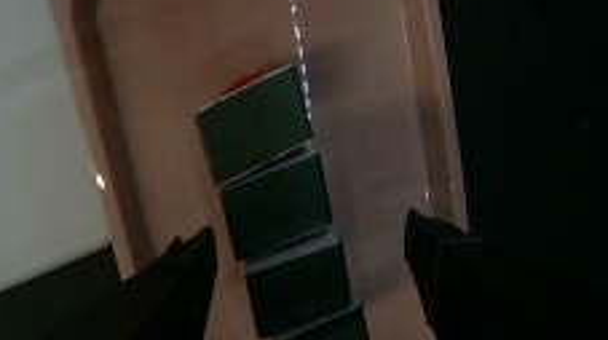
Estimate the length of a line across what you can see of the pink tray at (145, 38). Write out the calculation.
True span ≈ 15.2 cm
Opposite edges: (111, 229), (457, 141)
Span in pixels = √((457 - 111)² + (229 - 141)²) = 357 px
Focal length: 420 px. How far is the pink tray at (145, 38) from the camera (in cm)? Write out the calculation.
Depth = focal length · true span / span in pixels = 420 · 15.2 / 357 = 17.9 cm
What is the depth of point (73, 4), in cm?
16.0
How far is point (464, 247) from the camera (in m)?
0.112
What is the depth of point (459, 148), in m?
0.197
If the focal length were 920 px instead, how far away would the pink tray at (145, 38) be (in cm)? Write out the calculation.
Depth = focal length · true span / span in pixels = 920 · 15.2 / 357 = 39.2 cm
